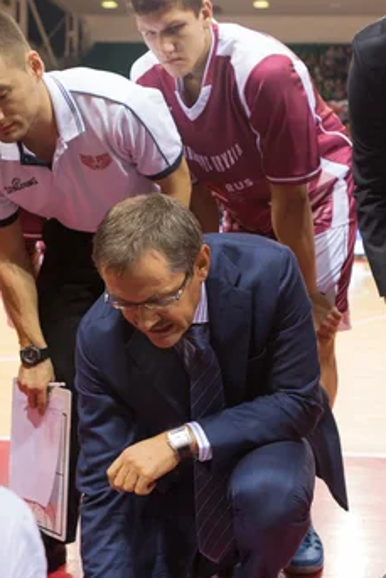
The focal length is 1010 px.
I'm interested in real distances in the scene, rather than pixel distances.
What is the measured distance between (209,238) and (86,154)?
502mm

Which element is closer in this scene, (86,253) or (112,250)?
(112,250)

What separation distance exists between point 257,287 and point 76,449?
0.91 meters

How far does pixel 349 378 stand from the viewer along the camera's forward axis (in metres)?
5.52

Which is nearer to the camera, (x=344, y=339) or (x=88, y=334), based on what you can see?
(x=88, y=334)

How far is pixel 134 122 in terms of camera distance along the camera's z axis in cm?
257

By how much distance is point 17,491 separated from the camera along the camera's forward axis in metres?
2.68

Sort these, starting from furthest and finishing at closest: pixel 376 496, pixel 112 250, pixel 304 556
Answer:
pixel 376 496 → pixel 304 556 → pixel 112 250

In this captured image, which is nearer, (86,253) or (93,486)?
(93,486)

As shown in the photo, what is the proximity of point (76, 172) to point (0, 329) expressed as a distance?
496 centimetres

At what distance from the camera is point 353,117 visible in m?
2.50

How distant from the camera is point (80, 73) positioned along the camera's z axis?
2.63 meters

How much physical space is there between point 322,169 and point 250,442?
146cm

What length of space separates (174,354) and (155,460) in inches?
9.7

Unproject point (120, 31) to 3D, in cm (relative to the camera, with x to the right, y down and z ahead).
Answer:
(-140, -492, 1971)

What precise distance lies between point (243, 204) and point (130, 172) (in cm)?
66

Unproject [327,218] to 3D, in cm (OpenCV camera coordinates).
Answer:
(44, -23, 335)

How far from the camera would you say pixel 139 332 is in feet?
6.92

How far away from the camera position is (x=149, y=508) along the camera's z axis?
2.27 m

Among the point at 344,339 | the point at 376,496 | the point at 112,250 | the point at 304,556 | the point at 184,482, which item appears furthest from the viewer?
the point at 344,339

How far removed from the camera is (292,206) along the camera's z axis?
114 inches

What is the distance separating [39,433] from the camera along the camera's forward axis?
2638 millimetres

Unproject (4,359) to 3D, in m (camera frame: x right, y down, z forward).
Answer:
(-1.15, 0.43, 6.07)
